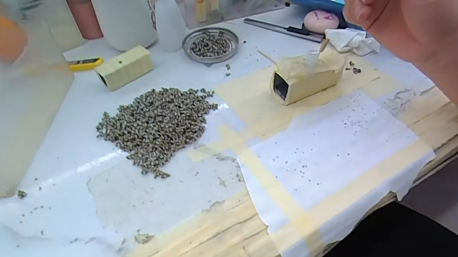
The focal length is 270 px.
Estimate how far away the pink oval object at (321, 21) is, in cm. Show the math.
Edges: (304, 18), (338, 26)
Actual size: about 5.2 cm
Apparent size = sqrt((338 - 304)^2 + (26 - 18)^2) = 35 px
Distance from the camera = focal length * actual size / apparent size = 270 * 5.2 / 35 = 40.1 cm
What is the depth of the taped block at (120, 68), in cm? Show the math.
Edges: (101, 80), (150, 53)
Actual size: about 7.0 cm
Apparent size = sqrt((150 - 101)^2 + (80 - 53)^2) = 56 px
Distance from the camera = focal length * actual size / apparent size = 270 * 7.0 / 56 = 33.8 cm
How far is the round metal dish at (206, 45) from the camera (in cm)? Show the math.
Edges: (181, 45), (238, 45)
Actual size: about 8.2 cm
Apparent size = 238 - 181 = 57 px
Distance from the camera = focal length * actual size / apparent size = 270 * 8.2 / 57 = 38.8 cm
